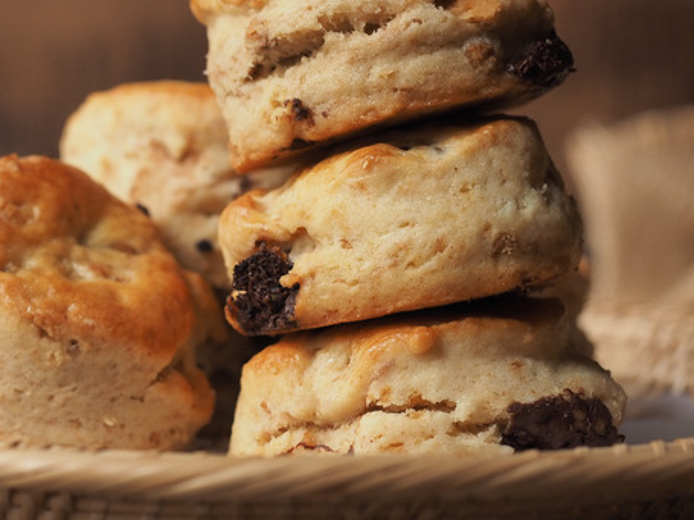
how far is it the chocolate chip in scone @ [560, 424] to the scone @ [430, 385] 2.2 cm.
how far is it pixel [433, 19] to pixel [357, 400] 6.4 cm.
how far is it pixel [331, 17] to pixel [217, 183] 7.1 cm.
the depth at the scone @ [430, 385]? 26.8 cm.
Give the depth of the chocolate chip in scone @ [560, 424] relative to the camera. 26.7 cm.
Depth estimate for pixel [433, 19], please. 26.9 cm.
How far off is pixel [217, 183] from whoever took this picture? 33.8 cm.
